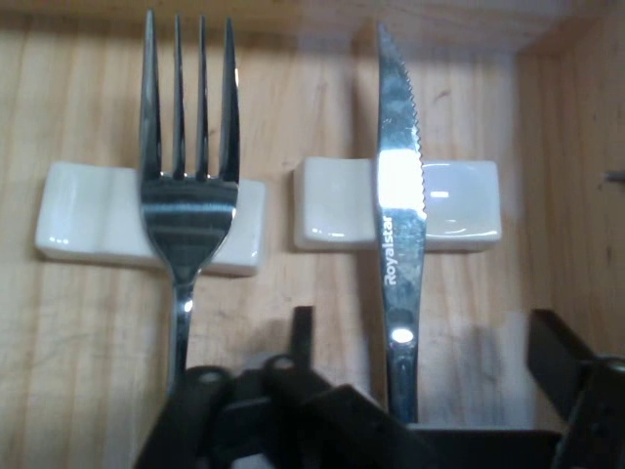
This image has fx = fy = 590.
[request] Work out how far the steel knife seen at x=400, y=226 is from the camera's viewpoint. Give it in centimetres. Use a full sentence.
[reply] In camera coordinates, the steel knife seen at x=400, y=226 has a depth of 20 centimetres.
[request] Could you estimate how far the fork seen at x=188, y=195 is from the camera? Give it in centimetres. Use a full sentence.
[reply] Relative to the camera, the fork seen at x=188, y=195 sits at a depth of 19 centimetres.
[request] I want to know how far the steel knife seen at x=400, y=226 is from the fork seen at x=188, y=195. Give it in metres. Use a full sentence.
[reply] The steel knife seen at x=400, y=226 and the fork seen at x=188, y=195 are 0.07 metres apart.
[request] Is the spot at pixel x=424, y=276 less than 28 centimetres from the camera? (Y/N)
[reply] Y
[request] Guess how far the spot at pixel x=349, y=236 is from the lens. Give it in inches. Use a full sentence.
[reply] In this image, the depth of the spot at pixel x=349, y=236 is roughly 8 inches.
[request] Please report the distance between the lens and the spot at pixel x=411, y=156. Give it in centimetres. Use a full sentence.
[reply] Relative to the camera, the spot at pixel x=411, y=156 sits at a depth of 21 centimetres.
